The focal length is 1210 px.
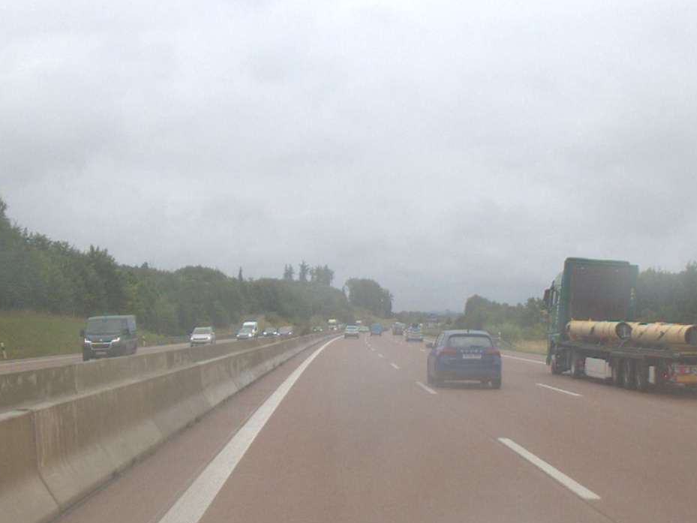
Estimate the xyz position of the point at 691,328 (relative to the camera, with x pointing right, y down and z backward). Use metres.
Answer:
(8.05, 1.49, -28.37)

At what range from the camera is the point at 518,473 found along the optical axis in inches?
513

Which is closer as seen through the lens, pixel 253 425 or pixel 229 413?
pixel 253 425

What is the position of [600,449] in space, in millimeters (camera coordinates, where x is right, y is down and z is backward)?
(3347, 2370, -15956)

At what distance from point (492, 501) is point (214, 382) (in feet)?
42.4

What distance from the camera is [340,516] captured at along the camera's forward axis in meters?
9.80

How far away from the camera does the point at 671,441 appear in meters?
17.0

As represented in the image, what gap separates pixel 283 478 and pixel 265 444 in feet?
11.8

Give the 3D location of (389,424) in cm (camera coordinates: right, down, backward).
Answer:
(66, 247, -1911)

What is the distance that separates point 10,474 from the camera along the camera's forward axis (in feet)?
28.1

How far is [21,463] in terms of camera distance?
8.93 metres

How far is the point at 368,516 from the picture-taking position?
986cm

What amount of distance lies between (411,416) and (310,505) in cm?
1083

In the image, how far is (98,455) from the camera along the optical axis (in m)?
11.6

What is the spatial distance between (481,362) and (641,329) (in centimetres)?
578

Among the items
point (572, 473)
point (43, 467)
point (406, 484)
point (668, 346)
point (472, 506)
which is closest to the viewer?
point (43, 467)

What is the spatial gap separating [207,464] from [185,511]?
11.0 feet

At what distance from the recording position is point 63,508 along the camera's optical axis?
30.9 feet

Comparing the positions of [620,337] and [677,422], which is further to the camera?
[620,337]

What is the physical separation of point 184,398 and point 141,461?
16.5 feet

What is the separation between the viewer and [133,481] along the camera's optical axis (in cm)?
1180

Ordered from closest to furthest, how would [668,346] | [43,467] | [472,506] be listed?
[43,467], [472,506], [668,346]

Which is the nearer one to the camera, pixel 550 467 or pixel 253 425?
pixel 550 467
